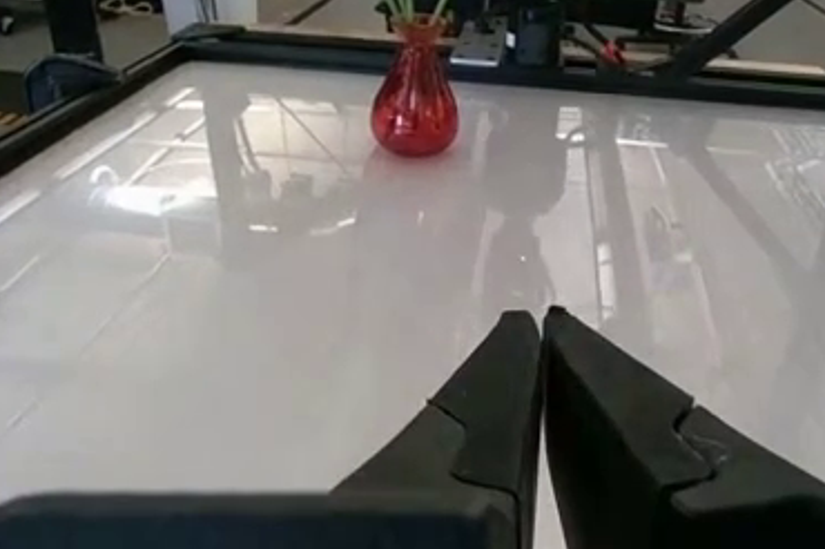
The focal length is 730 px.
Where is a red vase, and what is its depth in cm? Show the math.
Pixel: (413, 108)
Edges: (414, 21), (414, 155)
Span in pixels = 155 - 21 = 134 px
Real span ≈ 9.9 cm
Distance from the camera = focal length × real span / span in pixels = 730 × 9.9 / 134 = 53.9 cm
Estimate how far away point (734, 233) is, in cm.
48.4
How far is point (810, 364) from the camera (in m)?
0.366
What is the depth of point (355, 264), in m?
0.425
